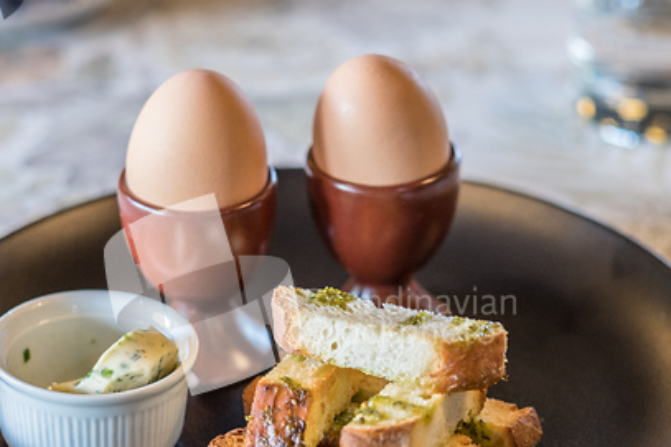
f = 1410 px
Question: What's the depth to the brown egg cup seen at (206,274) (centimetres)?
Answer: Approximately 48.4 centimetres

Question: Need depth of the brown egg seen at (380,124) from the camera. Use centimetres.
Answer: Approximately 48.1 centimetres

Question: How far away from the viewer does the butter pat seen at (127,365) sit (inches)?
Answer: Approximately 17.2 inches

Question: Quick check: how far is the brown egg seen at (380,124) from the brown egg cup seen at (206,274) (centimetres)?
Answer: Approximately 7.8 centimetres

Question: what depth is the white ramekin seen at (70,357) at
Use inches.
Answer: Approximately 18.6 inches

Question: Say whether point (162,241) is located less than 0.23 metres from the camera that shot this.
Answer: No

